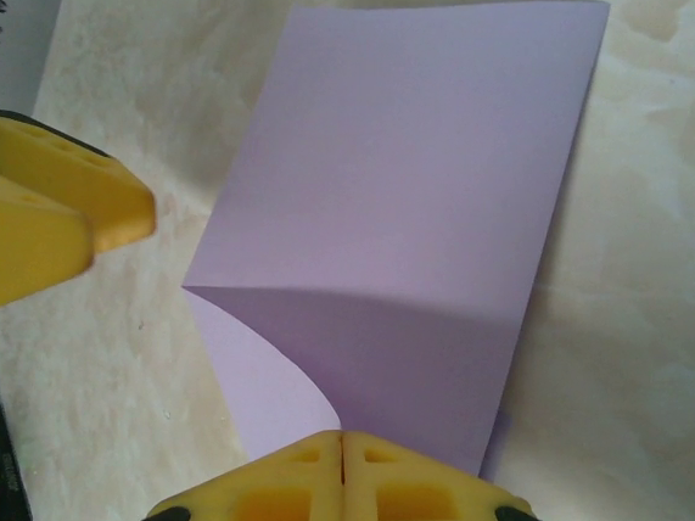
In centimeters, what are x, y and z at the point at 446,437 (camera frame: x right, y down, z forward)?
(2.6, 4.7, 12.5)

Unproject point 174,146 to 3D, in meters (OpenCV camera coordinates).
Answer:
(-0.097, -0.064, 0.267)

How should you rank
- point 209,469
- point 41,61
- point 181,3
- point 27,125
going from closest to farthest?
point 27,125, point 209,469, point 181,3, point 41,61

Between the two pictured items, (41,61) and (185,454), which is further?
(41,61)

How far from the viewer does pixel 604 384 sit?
10.7 cm

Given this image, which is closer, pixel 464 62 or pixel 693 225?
pixel 693 225

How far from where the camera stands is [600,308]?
0.110 m

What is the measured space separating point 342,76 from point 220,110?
88mm

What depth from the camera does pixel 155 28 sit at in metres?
0.310

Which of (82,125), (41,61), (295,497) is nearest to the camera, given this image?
(295,497)

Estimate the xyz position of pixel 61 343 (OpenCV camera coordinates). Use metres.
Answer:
(-0.213, 0.062, 0.347)

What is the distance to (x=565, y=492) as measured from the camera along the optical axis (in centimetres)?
10.8

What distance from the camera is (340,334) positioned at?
147 millimetres

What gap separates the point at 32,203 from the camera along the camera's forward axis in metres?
0.110

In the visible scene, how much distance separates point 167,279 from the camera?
0.251 meters

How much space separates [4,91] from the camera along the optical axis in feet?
1.714

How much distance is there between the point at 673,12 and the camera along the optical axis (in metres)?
0.109

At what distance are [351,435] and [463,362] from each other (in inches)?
1.96

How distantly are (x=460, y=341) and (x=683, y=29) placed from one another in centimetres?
8.7

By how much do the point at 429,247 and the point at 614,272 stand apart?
48 millimetres

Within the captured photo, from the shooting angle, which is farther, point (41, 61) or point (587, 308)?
point (41, 61)

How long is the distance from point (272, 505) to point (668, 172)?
0.342 ft

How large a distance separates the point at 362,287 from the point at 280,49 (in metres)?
0.116
